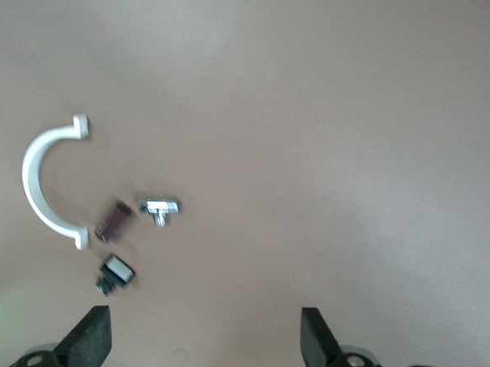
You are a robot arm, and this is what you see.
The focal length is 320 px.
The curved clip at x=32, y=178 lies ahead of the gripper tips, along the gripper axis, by 33.0 cm.
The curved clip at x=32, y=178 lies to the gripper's left.
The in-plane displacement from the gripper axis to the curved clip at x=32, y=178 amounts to 28.5 cm to the left and 7.1 cm up.
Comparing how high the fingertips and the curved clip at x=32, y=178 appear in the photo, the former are lower.
